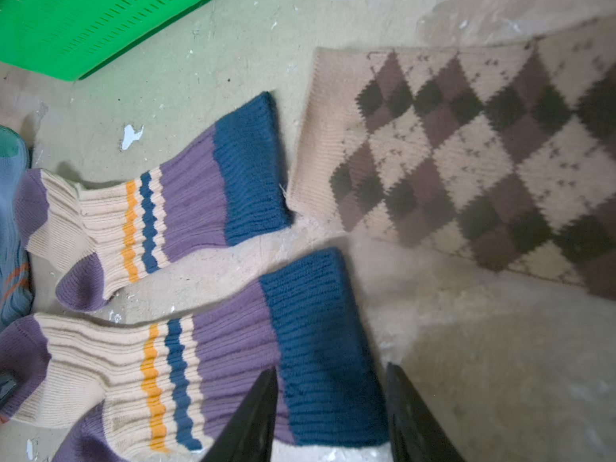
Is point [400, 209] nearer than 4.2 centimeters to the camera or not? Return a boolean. false
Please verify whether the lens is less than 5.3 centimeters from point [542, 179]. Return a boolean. false
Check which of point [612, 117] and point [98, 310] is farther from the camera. point [98, 310]
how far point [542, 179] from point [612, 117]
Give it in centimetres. 2.1
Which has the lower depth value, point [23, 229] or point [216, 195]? point [216, 195]
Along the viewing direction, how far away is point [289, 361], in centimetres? 12.1
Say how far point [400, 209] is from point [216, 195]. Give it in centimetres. 10.6
